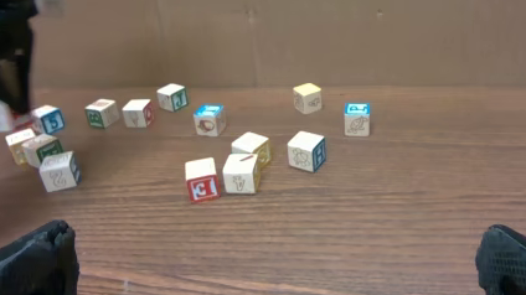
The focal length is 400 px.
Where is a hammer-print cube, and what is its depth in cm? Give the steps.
Location: (200, 167)
Edge pixels: (198, 161), (205, 200)
Size in pixels = √((205 − 198)² + (200 − 161)²) = 40 px
Real size ≈ 3.9 cm
Depth = focal length × real size / size in pixels = 400 × 3.9 / 40 = 39.0 cm
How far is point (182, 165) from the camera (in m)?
0.463
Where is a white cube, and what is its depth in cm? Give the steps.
Location: (308, 143)
Edge pixels: (288, 151), (325, 151)
Size in pixels = 325 − 288 = 37 px
Real size ≈ 4.1 cm
Depth = focal length × real size / size in pixels = 400 × 4.1 / 37 = 44.3 cm
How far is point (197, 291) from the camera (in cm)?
30.7
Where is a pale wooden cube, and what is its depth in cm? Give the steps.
Location: (242, 171)
Edge pixels: (241, 154), (241, 192)
Size in pixels = 192 − 154 = 38 px
Real size ≈ 3.9 cm
Depth = focal length × real size / size in pixels = 400 × 3.9 / 38 = 41.1 cm
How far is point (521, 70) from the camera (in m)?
0.566
